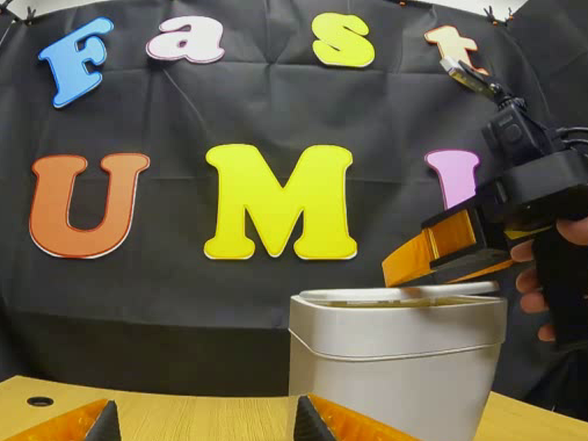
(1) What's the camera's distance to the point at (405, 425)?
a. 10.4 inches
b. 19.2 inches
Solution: a.
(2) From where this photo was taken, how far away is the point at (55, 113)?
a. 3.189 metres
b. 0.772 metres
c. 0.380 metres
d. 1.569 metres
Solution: b.
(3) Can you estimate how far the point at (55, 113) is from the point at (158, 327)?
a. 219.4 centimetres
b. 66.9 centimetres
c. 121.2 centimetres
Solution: b.
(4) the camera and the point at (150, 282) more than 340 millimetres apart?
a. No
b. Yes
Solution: b.
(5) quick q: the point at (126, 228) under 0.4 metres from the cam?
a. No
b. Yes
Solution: a.
